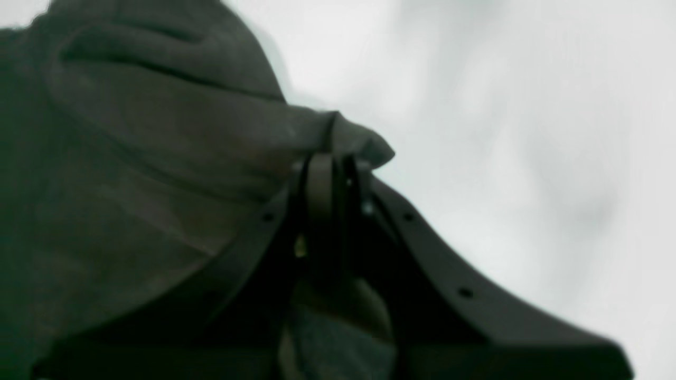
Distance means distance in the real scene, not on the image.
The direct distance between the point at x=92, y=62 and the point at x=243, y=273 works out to 6.0 inches.
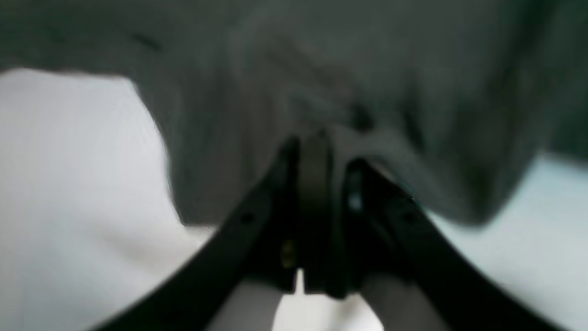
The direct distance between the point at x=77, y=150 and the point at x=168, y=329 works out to 9.5 inches.
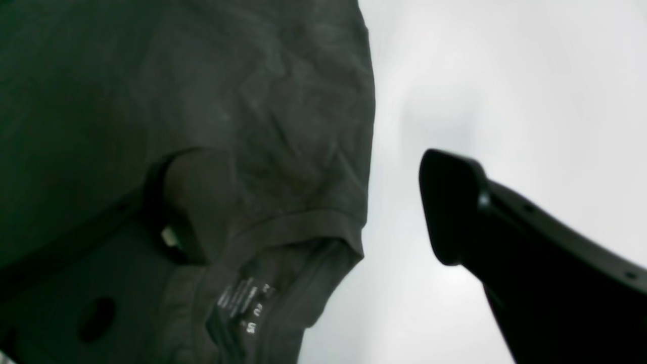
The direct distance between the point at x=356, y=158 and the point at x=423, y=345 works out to 6.1 inches.
